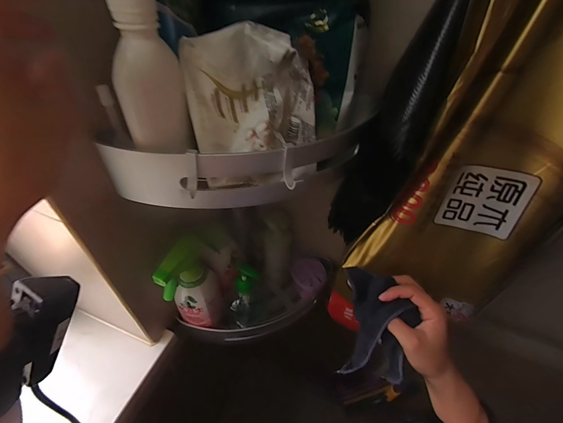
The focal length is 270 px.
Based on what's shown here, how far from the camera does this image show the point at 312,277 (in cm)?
54.4

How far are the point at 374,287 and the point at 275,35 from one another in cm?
30.5

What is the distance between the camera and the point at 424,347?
0.299 meters

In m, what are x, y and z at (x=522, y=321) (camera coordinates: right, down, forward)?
(0.453, 0.206, 0.507)

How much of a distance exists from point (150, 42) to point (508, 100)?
0.306 metres

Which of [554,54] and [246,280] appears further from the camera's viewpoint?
[246,280]

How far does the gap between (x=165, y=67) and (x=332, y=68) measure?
0.150 m

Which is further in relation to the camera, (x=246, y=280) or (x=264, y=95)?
(x=246, y=280)

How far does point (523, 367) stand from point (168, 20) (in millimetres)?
830

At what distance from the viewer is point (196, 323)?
1.507 ft

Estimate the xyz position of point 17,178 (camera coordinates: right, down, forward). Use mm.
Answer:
(-126, -16, 129)

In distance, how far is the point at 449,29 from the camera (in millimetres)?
224

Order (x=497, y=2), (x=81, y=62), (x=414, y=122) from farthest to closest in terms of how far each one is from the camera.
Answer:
1. (x=414, y=122)
2. (x=81, y=62)
3. (x=497, y=2)

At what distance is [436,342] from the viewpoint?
299 millimetres

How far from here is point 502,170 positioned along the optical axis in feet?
0.905

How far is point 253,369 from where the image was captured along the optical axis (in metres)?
0.807

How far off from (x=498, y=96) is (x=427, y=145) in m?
0.069

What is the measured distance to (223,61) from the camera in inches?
9.23

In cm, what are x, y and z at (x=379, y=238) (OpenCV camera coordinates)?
(12.9, 3.6, 35.7)

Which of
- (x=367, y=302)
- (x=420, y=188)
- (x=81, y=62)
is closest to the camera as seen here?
(x=81, y=62)

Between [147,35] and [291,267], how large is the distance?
447 millimetres

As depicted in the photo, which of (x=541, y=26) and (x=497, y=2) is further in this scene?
(x=541, y=26)

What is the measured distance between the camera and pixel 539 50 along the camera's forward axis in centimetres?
22.2
